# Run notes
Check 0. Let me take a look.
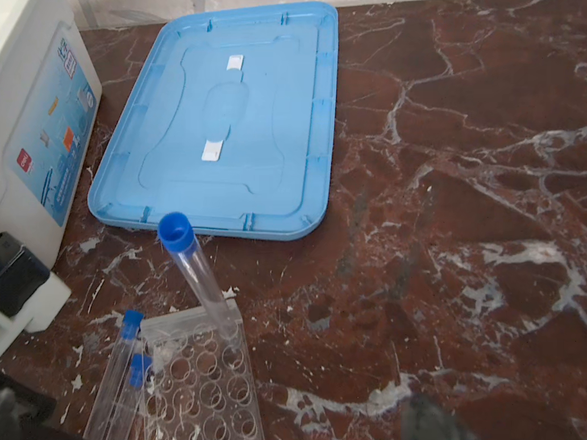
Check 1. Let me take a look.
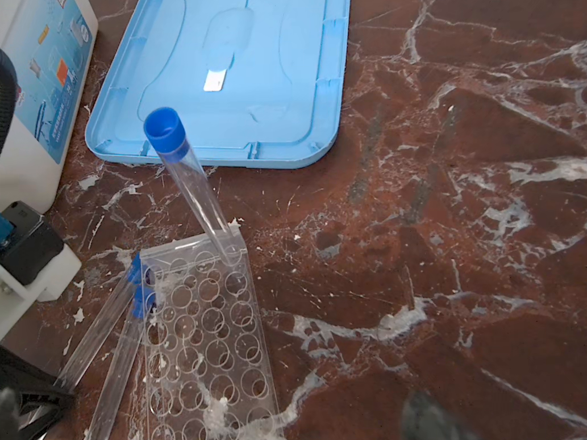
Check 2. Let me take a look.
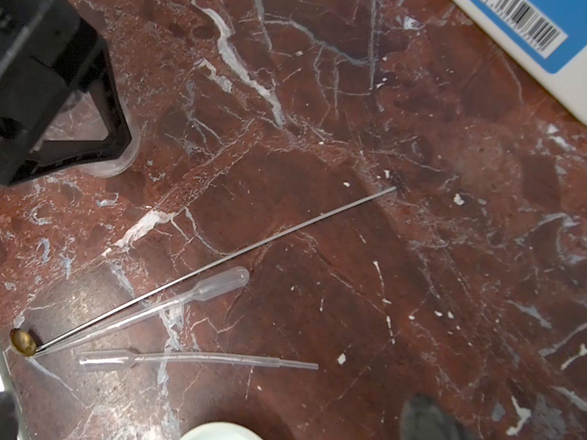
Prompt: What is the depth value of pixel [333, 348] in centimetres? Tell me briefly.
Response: Approximately 23.5 centimeters.

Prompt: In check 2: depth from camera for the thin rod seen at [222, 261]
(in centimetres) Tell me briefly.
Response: It's 23.8 centimeters away.

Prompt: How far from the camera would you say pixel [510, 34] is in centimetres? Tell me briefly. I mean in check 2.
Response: 27.0 centimeters from the camera.

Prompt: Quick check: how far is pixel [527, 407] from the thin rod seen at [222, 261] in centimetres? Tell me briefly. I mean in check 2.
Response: I get 17.3 centimeters.

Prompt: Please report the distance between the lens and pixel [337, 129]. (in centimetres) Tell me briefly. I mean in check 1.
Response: I'd say 32.2 centimeters.

